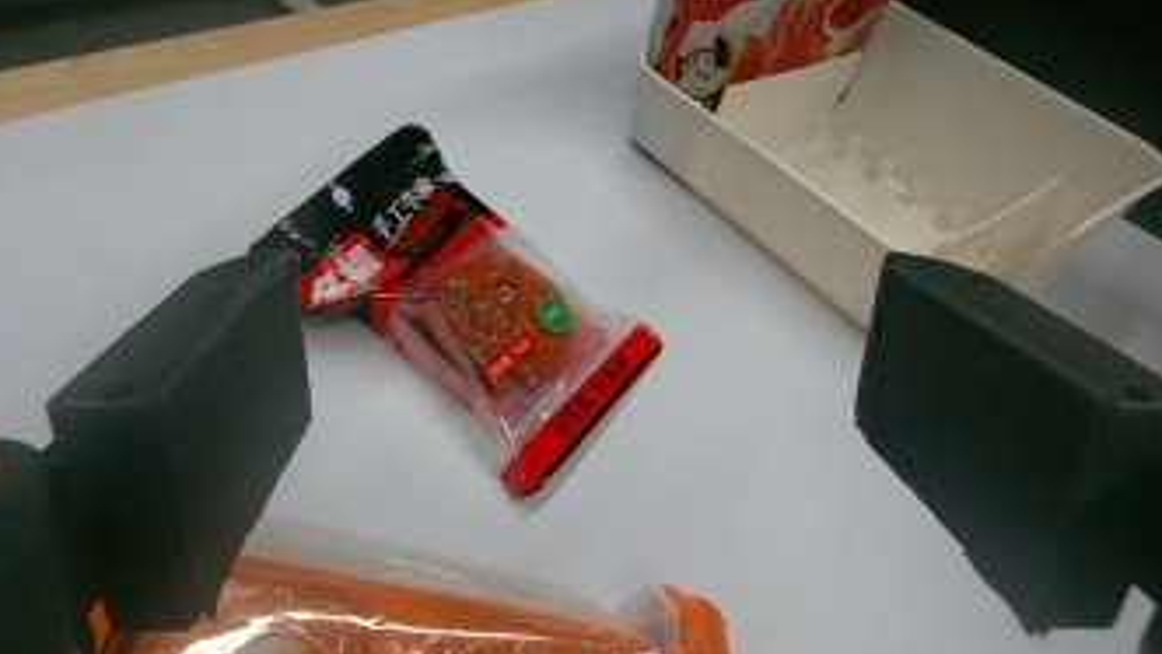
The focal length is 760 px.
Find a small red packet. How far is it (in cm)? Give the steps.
Position in the image: (418, 264)
Edge pixels: (325, 186), (596, 423)
Apparent size = √((596 − 325)² + (423 − 186)²) = 360 px
True size ≈ 14.6 cm
Distance from the camera = focal length × true size / apparent size = 760 × 14.6 / 360 = 30.8 cm
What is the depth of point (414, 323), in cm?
29.1
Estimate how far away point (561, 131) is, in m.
0.441
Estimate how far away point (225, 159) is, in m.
0.366
